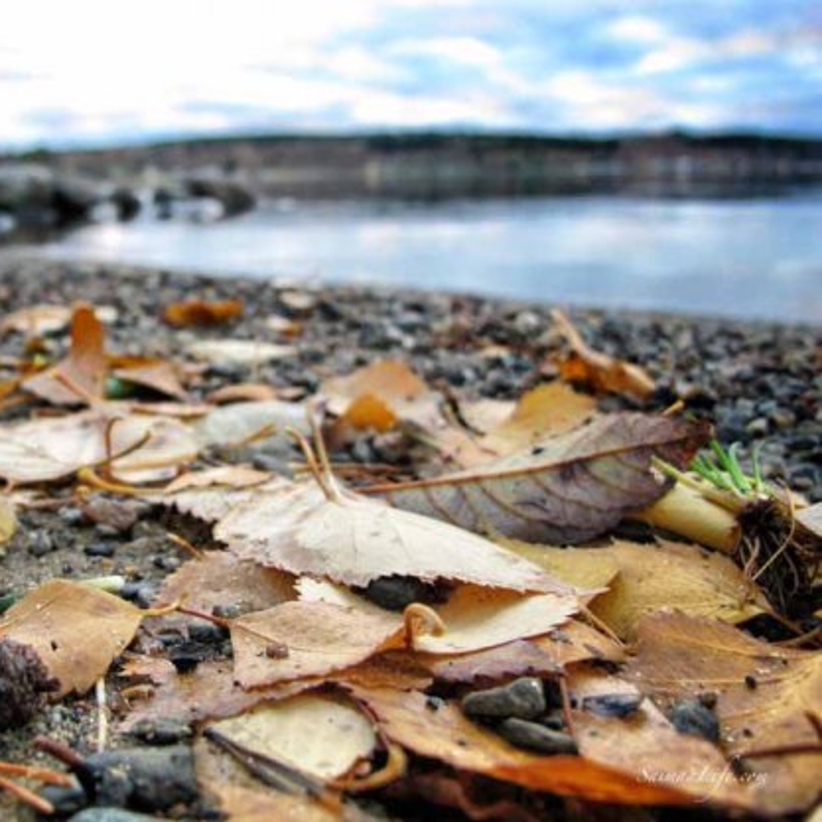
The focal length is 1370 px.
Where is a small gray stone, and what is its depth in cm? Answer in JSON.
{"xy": [111, 817], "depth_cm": 16.4}
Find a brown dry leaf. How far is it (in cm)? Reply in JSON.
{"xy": [365, 541], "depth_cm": 21.3}
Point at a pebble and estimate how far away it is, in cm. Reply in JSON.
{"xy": [142, 777], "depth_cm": 17.2}
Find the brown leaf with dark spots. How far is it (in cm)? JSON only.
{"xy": [560, 481], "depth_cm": 23.9}
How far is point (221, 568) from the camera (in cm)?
22.1
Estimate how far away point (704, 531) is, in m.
0.23
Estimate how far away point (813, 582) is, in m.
0.21
